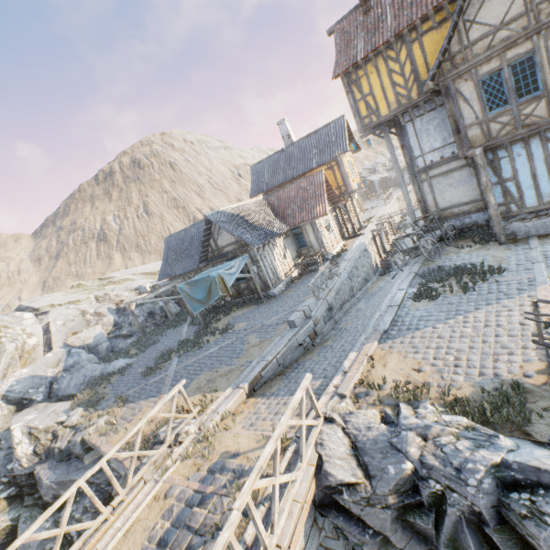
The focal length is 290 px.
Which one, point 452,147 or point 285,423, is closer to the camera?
point 285,423

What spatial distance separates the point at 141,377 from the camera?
1450 cm

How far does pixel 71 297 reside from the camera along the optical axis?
3208 centimetres

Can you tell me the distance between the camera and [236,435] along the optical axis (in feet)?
24.7

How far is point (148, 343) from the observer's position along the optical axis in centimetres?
1949

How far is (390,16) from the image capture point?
13.4 m

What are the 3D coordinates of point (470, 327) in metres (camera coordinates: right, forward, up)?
(5.31, 8.10, -1.42)

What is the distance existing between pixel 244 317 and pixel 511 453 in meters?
13.5

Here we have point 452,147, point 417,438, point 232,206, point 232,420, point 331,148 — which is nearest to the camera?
point 417,438

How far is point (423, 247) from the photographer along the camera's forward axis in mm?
13812

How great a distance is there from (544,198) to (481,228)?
3.12 metres

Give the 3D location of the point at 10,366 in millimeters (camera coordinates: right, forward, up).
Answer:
(-16102, 17642, -5535)

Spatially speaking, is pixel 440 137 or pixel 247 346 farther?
pixel 440 137

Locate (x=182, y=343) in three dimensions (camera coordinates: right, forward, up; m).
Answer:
(-5.31, 16.84, -3.91)

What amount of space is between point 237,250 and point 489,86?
14.3 metres

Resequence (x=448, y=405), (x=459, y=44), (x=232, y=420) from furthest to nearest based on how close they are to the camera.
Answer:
(x=459, y=44)
(x=232, y=420)
(x=448, y=405)

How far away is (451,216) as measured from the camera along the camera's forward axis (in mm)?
15369

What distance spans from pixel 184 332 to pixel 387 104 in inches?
681

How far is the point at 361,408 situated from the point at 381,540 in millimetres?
2266

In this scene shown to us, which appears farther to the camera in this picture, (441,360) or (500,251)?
(500,251)

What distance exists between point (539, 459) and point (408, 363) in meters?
3.36

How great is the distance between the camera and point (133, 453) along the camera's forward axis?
7.18m

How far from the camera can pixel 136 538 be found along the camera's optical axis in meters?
5.85
